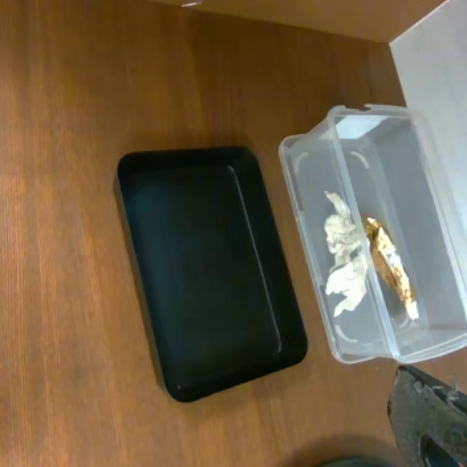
1. After a 160 mm push forward along its pointing axis, is the end effector still shy of the black tray at [218, 299]?
(a) No
(b) Yes
b
2. The black tray at [218, 299] left of the gripper?
(a) No
(b) Yes
a
